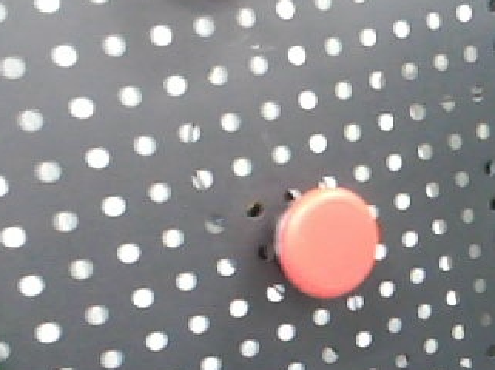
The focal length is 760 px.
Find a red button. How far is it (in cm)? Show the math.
Pixel: (329, 238)
Edge pixels: (328, 188), (328, 298)
Span in pixels = 298 − 188 = 110 px
True span ≈ 3.8 cm
Distance = focal length × true span ÷ span in pixels = 760 × 3.8 ÷ 110 = 26.3 cm
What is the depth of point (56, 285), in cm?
24.4
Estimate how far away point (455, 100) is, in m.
0.311
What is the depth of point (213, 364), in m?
0.273
